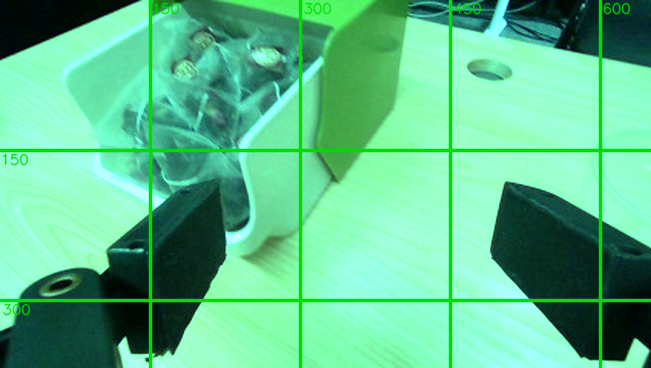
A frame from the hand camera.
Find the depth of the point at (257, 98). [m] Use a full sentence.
Relative to the camera, the point at (257, 98) sits at a depth of 0.188m.
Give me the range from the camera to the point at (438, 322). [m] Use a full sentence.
The distance from the camera to the point at (438, 322) is 0.201m.
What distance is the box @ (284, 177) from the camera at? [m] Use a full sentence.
Seen from the camera, the box @ (284, 177) lies at a depth of 0.192m.
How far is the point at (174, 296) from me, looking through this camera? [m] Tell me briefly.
The point at (174, 296) sits 0.068m from the camera.
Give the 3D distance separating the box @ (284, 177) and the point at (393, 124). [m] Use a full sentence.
The actual distance between the box @ (284, 177) and the point at (393, 124) is close to 0.167m.
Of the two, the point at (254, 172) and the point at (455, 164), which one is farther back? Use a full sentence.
Of the two, the point at (254, 172) and the point at (455, 164), the farther is the point at (455, 164).
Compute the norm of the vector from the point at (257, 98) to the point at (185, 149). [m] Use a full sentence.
A string stretched from the point at (257, 98) to the point at (185, 149) would measure 0.049m.
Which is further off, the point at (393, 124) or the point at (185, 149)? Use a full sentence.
Of the point at (393, 124) and the point at (185, 149), the more remote from the camera is the point at (393, 124).
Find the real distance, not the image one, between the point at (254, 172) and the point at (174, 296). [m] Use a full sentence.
As the crow flies, the point at (254, 172) to the point at (174, 296) is 0.096m.
